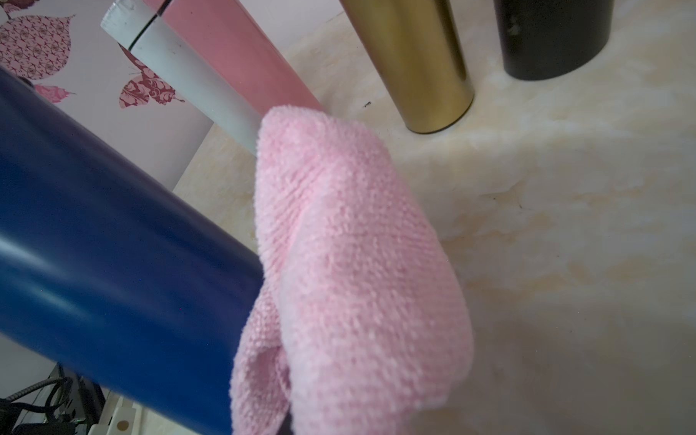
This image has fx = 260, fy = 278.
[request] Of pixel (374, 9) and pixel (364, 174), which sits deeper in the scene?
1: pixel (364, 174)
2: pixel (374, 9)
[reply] 2
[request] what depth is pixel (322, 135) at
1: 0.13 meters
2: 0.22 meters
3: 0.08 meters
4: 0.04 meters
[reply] 3
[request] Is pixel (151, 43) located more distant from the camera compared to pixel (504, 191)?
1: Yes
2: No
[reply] 1
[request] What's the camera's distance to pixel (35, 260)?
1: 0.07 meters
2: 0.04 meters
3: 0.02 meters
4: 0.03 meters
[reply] 1
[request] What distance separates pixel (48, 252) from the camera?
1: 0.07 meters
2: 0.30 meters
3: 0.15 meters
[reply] 1
